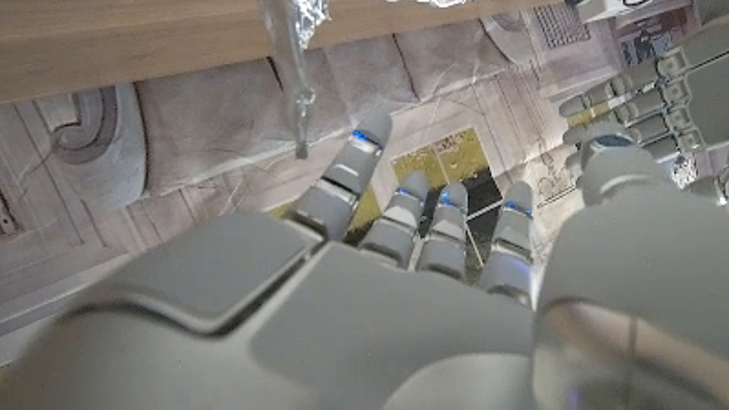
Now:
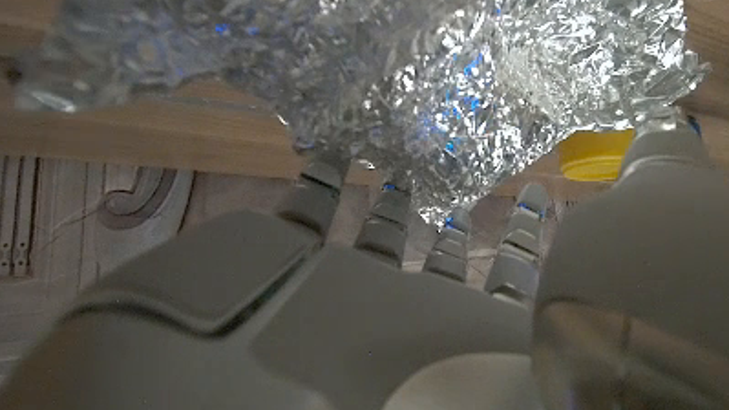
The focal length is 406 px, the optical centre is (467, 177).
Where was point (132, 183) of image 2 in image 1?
[75, 114]
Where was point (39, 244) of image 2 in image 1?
[13, 198]
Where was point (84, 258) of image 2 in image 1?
[66, 199]
